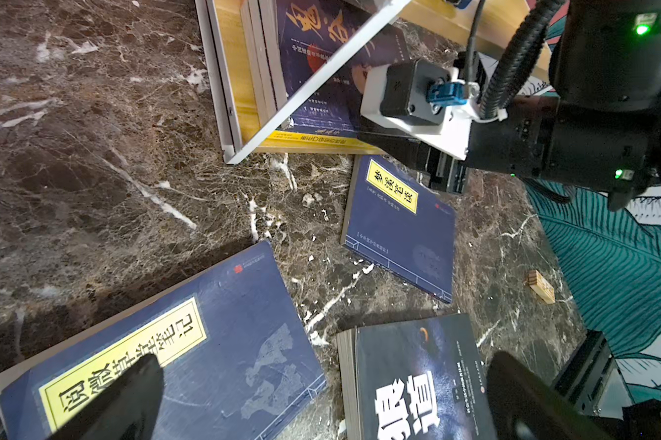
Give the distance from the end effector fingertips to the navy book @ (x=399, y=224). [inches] Approx. 13.6 inches.
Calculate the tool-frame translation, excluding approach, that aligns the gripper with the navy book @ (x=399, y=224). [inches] Right 4.1 inches, down 5.9 inches.
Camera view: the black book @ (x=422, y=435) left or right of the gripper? Right.
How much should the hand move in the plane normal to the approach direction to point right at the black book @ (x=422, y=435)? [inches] Right 4.0 inches, down 10.6 inches.
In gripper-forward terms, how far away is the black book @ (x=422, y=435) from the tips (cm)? Approx. 12.4 centimetres.
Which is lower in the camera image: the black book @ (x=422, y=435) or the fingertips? The black book @ (x=422, y=435).
